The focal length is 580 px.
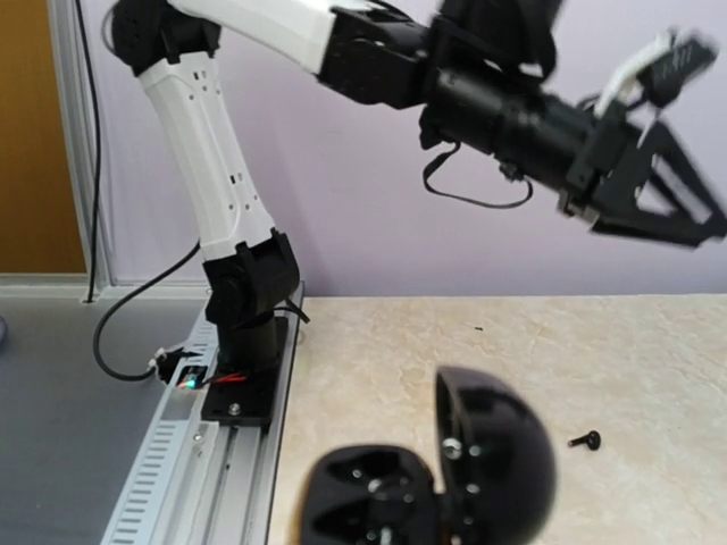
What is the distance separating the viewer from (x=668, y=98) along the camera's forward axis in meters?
0.354

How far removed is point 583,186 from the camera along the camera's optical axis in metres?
0.338

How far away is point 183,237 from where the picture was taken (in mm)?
808

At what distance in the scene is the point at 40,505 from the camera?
0.433 metres

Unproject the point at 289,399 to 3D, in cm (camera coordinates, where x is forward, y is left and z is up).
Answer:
(58.4, 7.0, -12.9)

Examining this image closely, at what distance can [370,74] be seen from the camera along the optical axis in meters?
0.390

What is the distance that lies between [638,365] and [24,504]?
65.0 cm

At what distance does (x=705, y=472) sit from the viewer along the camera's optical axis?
46.9cm

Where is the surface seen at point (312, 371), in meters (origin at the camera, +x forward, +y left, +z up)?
(0.627, 0.049, -0.108)

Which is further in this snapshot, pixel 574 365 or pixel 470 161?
pixel 470 161

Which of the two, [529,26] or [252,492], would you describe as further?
[252,492]

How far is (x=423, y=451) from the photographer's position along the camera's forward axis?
0.513 m

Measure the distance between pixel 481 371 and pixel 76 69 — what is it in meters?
0.624

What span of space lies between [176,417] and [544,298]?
0.512 meters

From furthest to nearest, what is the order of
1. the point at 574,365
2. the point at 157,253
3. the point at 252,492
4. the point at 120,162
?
the point at 157,253 → the point at 120,162 → the point at 574,365 → the point at 252,492

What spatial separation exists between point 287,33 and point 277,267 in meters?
0.231

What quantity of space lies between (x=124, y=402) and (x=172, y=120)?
289 millimetres

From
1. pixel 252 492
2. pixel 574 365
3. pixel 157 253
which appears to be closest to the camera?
pixel 252 492

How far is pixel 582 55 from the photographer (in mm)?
698

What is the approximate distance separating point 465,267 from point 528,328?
154mm

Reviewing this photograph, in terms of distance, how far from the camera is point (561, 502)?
45.1 centimetres

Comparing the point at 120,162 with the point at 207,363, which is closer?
the point at 207,363

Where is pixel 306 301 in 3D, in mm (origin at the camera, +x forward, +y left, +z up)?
(777, 69, -38)
